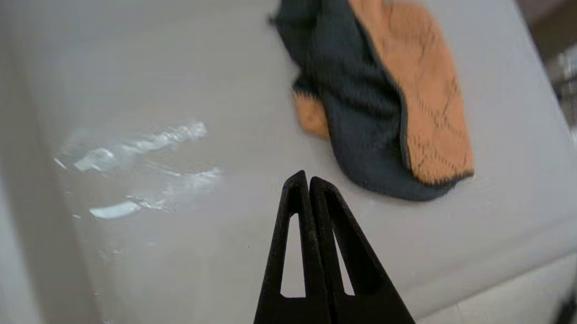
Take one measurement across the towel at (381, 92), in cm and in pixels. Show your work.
Real size ≈ 12.2 cm
Endpoints: (297, 116), (456, 71)
Apparent size = √((456 − 297)² + (116 − 71)²) = 165 px
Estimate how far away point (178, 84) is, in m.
0.244
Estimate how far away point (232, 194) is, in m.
0.247
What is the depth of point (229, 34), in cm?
24.9
